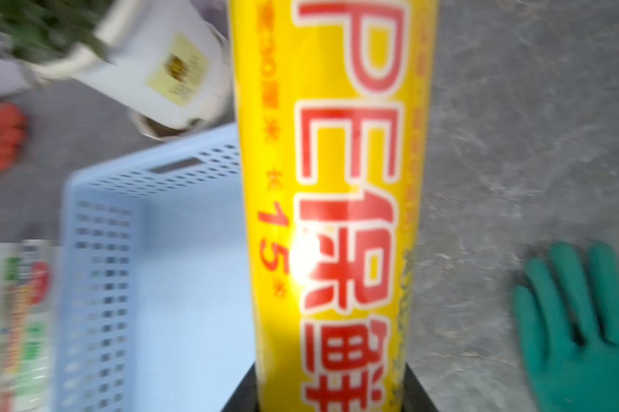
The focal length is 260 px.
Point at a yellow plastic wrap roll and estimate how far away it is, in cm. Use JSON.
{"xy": [333, 58], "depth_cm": 4.6}
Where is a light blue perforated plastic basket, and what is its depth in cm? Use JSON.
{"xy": [155, 337], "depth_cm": 32.9}
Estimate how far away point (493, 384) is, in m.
0.23
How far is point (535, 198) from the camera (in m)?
0.24
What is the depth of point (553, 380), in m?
0.20
